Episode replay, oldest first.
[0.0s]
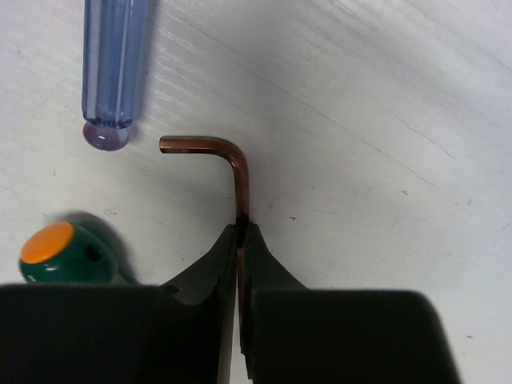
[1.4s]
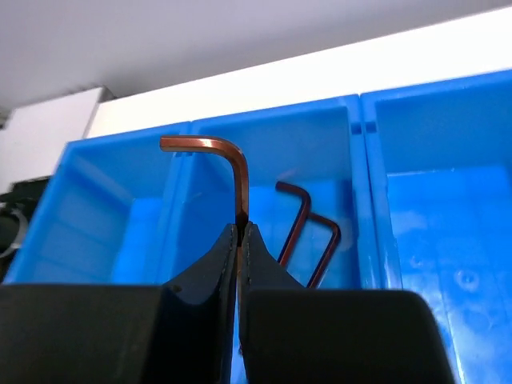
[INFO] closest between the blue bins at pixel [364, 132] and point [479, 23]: blue bins at pixel [364, 132]
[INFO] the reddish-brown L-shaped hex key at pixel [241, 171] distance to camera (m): 0.130
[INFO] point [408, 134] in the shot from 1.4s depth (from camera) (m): 0.275
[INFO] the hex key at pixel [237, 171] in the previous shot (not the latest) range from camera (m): 0.129
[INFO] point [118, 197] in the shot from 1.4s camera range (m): 0.392
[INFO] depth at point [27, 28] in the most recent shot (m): 0.492
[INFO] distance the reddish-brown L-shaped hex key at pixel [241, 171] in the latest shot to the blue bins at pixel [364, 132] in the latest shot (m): 0.141
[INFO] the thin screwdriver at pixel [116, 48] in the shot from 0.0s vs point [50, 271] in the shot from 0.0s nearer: thin screwdriver at pixel [116, 48] in the shot from 0.0s
